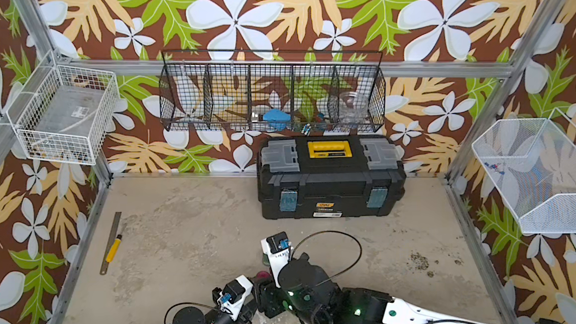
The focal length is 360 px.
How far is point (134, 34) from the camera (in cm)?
90.2
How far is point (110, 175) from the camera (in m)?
1.252
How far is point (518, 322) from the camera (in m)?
0.962
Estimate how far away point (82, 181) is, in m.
1.128
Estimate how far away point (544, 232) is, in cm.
86.4
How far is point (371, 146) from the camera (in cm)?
105.8
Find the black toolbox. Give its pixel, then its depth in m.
(298, 176), 0.986 m
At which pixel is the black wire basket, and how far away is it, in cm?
(252, 91), 98.8 cm
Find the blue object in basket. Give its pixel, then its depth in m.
(279, 119), 0.959 m
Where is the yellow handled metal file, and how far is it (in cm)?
(116, 240), 105.6 cm
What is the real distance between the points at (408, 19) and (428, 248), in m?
0.614
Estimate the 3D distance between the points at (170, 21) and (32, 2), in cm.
30.7
